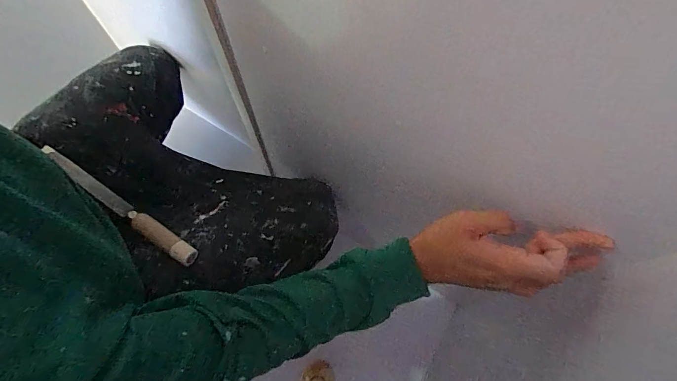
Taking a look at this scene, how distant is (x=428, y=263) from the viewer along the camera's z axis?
367mm

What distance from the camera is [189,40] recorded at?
0.651m

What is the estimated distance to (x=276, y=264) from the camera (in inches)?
21.46

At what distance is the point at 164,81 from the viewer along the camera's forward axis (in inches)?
26.58

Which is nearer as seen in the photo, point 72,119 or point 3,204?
point 3,204

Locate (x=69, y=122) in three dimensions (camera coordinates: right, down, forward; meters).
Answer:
(-0.433, -0.110, 0.580)

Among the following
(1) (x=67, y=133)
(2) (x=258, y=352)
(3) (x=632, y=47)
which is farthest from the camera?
(1) (x=67, y=133)

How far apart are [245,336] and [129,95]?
19.70 inches

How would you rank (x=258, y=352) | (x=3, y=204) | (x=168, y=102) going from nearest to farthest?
(x=258, y=352), (x=3, y=204), (x=168, y=102)

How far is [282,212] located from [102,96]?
38.0 centimetres

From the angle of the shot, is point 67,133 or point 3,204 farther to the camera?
point 67,133

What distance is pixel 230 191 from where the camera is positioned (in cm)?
56.2

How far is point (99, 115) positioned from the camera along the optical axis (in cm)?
60.6

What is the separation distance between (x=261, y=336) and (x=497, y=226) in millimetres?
261

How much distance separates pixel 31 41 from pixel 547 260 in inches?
36.13

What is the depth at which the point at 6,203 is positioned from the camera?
45.7cm

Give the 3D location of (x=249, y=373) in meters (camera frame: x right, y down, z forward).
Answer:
(-0.093, 0.191, 0.377)

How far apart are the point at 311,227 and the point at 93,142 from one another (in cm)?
37.8

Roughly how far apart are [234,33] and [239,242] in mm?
281

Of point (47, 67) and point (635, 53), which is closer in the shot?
point (635, 53)

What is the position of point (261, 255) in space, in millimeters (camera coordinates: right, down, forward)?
(-114, 97, 536)

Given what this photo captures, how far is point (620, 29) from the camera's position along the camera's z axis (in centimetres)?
24.9

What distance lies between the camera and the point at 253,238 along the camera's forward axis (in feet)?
1.758
